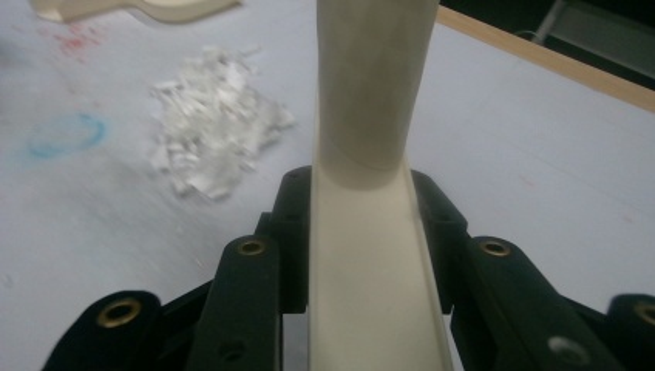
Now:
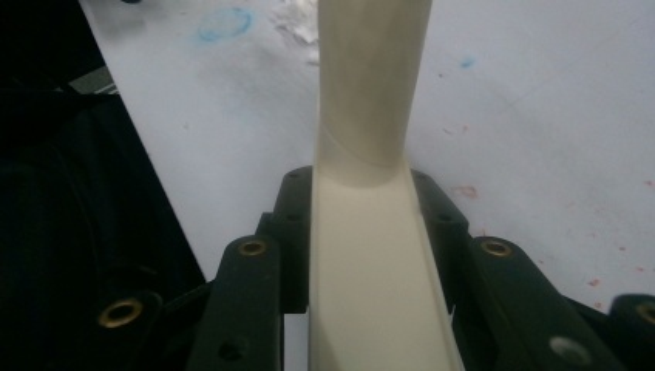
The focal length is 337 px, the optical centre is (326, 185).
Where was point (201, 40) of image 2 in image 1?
[33, 157]
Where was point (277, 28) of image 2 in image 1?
[141, 138]
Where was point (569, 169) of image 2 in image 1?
hidden
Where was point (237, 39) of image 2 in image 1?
[86, 153]
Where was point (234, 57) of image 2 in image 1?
[82, 177]
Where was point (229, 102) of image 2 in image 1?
[77, 239]
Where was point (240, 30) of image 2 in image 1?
[90, 141]
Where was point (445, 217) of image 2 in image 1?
on the gripper
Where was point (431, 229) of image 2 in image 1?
on the gripper
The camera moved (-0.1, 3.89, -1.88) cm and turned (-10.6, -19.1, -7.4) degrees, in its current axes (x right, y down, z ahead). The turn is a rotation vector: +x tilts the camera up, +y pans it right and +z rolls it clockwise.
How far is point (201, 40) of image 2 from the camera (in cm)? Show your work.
Same point in image 1: (33, 157)
Lens distortion: small
With the camera's turn undone = (33, 157) rotated by (10.6, 19.1, 7.4) degrees = (192, 78)
Parallax in y = 78 - 40 = 38 px
Pixels from centre = 78 - 185 = -107 px
Depth = (focal length × move down - pixels from centre × move ahead) / parallax = (337 × 3.89 - (-107) × (-1.88)) / 38 = (1310.93 - 201.16) / 38 = 1109.77 / 38 = 29.2 cm
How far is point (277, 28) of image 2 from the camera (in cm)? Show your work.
Same point in image 1: (141, 138)
Lens distortion: small
With the camera's turn undone = (141, 138) rotated by (10.6, 19.1, 7.4) degrees = (274, 65)
Parallax in y = 65 - 28 = 37 px
Pixels from centre = 65 - 185 = -120 px
Depth = (focal length × move down - pixels from centre × move ahead) / parallax = (337 × 3.89 - (-120) × (-1.88)) / 37 = (1310.93 - 225.6) / 37 = 1085.33 / 37 = 29.3 cm
